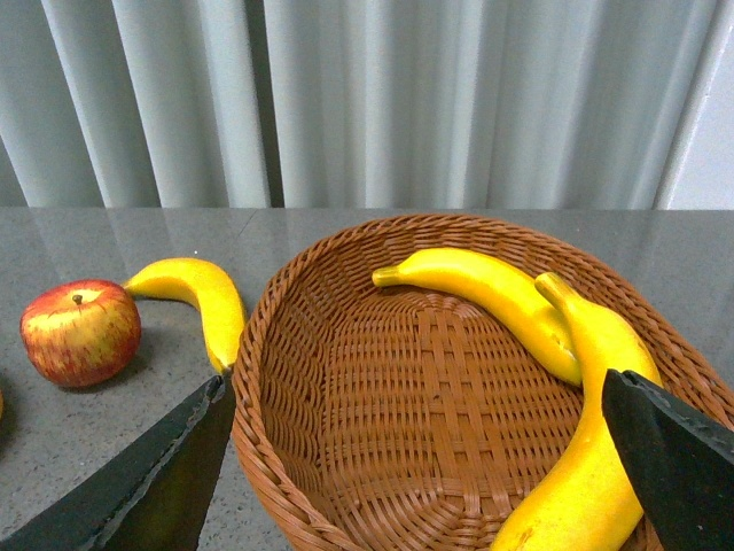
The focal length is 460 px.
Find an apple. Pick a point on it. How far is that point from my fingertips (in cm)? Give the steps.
Where the fingertips would meet: at (403, 383), depth ≈ 10.0 cm
Apple: at (80, 330), depth ≈ 30.3 cm
Forward = object depth − fingertip depth = 30.3 − 10.0 = 20.3 cm
Right of the fingertips ≈ -20.0 cm
Down from the fingertips ≈ 1.0 cm
Distance = √(forward² + right² + down²) = √(20.3² + (-20.0)² + 1.0²) = 28.5 cm
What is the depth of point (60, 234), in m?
0.562
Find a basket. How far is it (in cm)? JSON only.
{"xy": [398, 421], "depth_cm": 28.1}
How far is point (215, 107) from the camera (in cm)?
60.3
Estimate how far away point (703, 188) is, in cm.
59.7
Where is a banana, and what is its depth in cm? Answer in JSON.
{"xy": [197, 281], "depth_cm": 39.0}
